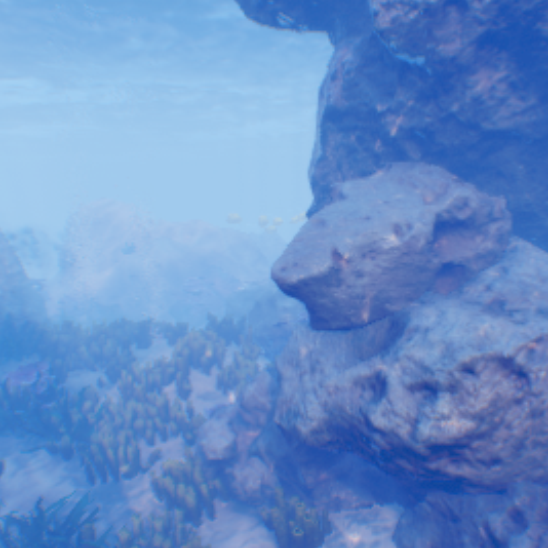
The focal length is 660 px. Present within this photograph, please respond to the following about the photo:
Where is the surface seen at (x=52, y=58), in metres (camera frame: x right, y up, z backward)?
(-10.71, 10.73, -33.98)

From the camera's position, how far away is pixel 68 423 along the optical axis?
12600 mm

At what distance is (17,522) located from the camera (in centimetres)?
1050

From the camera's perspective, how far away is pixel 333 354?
9.20m

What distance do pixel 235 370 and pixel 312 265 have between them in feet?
17.1

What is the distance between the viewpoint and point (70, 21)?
27.5 m

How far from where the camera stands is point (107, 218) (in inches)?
1281

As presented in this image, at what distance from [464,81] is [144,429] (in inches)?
331

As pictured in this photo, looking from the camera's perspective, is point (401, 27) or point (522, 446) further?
point (401, 27)

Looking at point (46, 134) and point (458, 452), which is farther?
point (46, 134)

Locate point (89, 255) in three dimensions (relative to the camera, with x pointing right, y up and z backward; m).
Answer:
(-8.39, 0.91, -32.10)

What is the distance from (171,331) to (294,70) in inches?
989

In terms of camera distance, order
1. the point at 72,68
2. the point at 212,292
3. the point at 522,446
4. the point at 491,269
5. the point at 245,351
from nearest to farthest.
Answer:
the point at 522,446
the point at 491,269
the point at 245,351
the point at 212,292
the point at 72,68

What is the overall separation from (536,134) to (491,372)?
14.9 feet

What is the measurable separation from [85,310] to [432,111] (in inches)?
796

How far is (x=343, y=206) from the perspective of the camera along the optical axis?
10.0 m

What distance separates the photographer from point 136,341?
16887 millimetres

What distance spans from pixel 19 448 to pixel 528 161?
10.3 metres

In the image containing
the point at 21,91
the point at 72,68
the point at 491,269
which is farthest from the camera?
the point at 21,91

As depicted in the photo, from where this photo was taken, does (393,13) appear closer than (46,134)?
Yes

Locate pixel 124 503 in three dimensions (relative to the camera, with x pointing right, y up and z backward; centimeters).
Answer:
(-235, -373, -1120)

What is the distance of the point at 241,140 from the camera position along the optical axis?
75.9 metres

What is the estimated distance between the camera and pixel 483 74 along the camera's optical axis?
382 inches
